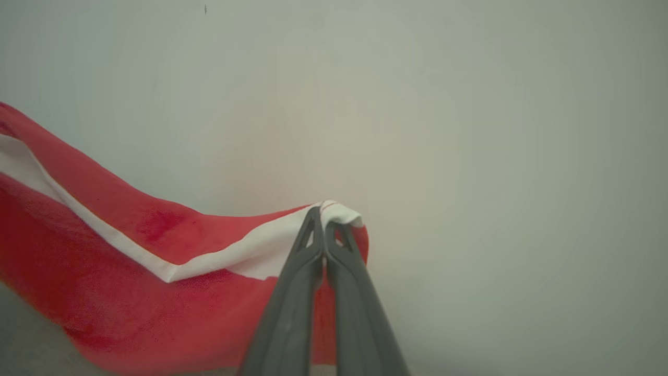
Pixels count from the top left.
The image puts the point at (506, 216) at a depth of 29.9 centimeters.
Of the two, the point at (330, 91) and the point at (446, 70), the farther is the point at (330, 91).
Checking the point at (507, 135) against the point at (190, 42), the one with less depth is the point at (507, 135).
